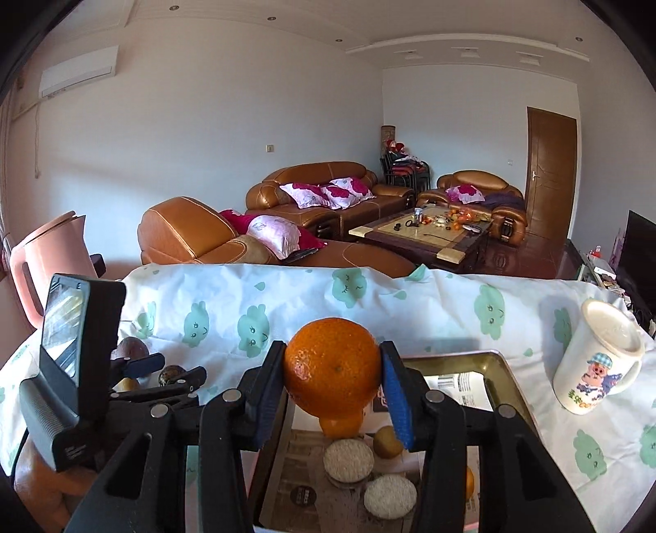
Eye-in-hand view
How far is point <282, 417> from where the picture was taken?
Estimated at 7.7 in.
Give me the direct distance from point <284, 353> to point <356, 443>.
About 3.9 in.
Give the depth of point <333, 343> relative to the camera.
About 4.0 in from the camera.
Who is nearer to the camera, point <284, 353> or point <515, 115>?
Point <284, 353> is nearer the lens.
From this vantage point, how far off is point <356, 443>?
I'd estimate 5.9 in.
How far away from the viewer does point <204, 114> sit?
71.9 in.
